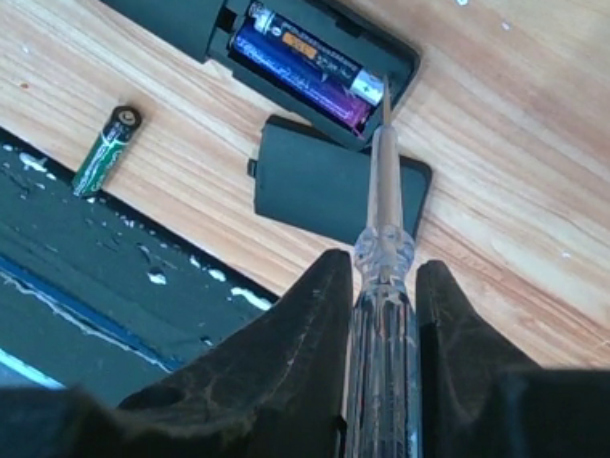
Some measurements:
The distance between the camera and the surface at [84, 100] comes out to 25cm.
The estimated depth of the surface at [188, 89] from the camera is 23cm.
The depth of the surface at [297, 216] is 24cm.
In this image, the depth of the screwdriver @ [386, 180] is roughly 16cm.
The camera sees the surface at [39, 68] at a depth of 25cm.
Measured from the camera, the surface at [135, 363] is 32cm away.
